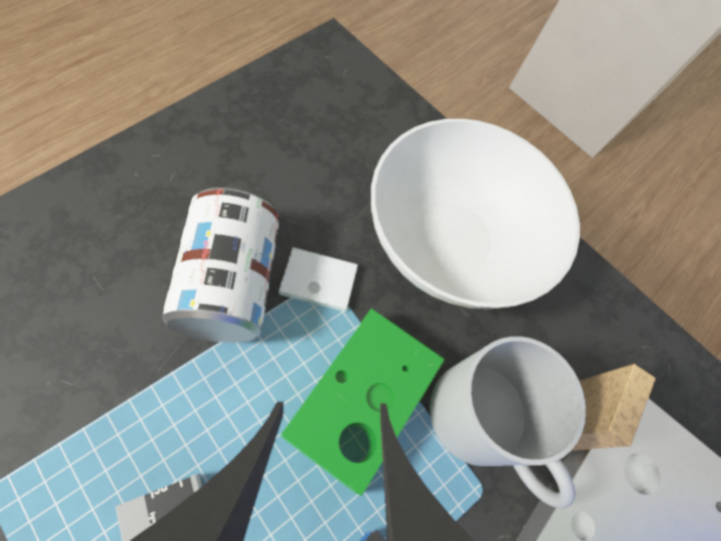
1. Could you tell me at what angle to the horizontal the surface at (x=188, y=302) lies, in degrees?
21 deg
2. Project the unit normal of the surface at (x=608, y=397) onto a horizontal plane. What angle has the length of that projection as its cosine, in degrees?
0 deg
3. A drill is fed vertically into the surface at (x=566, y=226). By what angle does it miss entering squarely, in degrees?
76 deg
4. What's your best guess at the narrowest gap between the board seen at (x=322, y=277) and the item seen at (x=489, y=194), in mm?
33 mm
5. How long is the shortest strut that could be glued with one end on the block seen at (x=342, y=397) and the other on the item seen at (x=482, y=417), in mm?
10 mm
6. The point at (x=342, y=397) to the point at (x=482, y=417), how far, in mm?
127 mm
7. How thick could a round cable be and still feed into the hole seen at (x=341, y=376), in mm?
10 mm
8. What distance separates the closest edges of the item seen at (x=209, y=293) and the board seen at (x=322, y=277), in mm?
16 mm
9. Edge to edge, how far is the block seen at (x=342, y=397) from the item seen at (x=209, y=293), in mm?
60 mm
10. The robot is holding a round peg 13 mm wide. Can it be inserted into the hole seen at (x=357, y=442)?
yes
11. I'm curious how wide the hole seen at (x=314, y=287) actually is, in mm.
12 mm
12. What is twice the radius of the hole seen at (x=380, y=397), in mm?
22 mm
